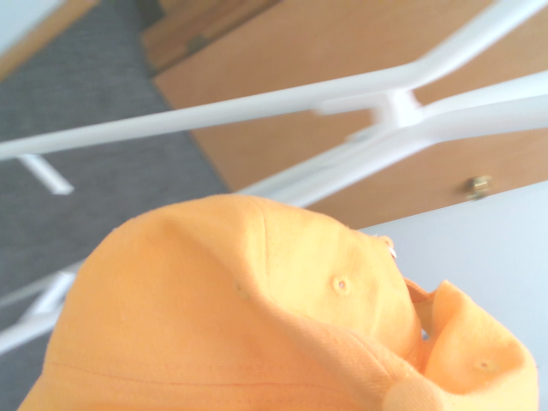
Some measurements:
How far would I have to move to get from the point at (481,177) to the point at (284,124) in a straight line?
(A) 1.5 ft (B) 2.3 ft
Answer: (B) 2.3 ft
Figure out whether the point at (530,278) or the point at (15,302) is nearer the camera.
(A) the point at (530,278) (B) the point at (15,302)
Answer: (B) the point at (15,302)
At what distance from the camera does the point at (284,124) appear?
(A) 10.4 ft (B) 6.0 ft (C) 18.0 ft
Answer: (B) 6.0 ft
